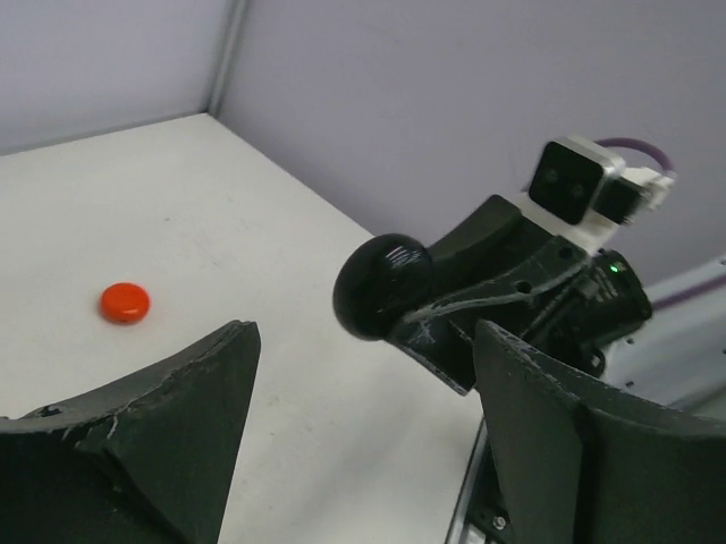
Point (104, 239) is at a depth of 537 mm.
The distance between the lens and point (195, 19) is 709 mm.
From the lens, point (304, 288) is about 636 mm away.
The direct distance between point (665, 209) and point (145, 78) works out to 814 mm.
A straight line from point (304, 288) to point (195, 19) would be 475 mm long.
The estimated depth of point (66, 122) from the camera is 625 mm.
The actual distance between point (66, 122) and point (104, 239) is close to 222 mm.
